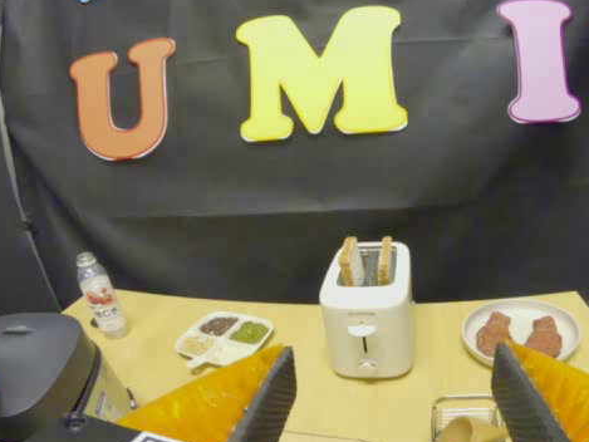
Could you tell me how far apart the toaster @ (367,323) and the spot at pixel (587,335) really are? 377 millimeters
